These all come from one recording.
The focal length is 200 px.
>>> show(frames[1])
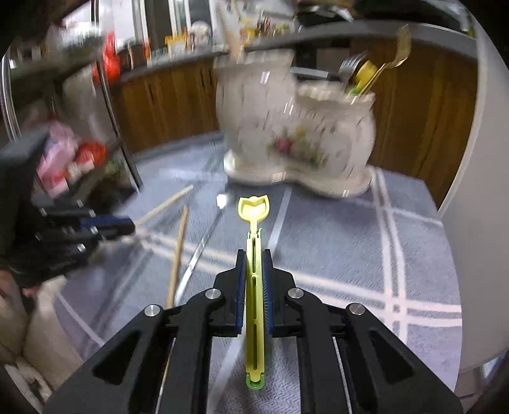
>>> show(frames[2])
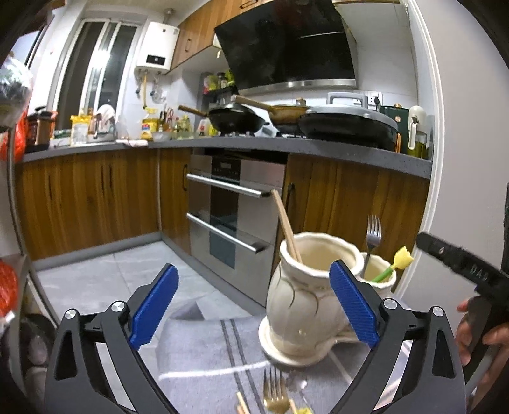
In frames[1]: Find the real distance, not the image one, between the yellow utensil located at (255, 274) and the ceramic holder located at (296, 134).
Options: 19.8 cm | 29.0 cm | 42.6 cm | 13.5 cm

13.5 cm

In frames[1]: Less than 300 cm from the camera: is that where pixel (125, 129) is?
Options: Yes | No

Yes

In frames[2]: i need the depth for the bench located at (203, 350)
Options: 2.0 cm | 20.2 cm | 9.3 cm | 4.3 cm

20.2 cm

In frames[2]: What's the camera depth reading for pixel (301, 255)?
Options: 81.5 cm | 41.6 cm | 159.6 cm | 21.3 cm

21.3 cm

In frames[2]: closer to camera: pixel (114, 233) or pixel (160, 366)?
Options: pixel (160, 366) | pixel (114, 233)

pixel (160, 366)

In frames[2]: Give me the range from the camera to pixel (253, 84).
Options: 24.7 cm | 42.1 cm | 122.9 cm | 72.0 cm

122.9 cm

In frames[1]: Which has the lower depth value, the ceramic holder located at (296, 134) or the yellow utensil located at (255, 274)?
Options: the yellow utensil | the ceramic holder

the yellow utensil

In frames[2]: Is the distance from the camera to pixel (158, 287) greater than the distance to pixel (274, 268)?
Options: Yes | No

No

